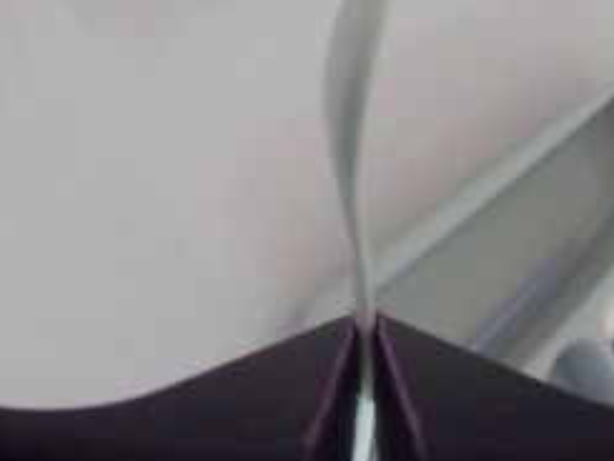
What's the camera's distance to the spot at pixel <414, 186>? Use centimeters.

~30.9 cm

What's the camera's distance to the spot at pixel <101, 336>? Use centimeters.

~22.4 cm

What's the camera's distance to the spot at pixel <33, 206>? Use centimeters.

~23.0 cm

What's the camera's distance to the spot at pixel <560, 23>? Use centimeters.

~42.9 cm

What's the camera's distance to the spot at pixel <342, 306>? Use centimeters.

~22.8 cm

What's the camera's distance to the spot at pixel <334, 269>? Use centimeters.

~27.4 cm

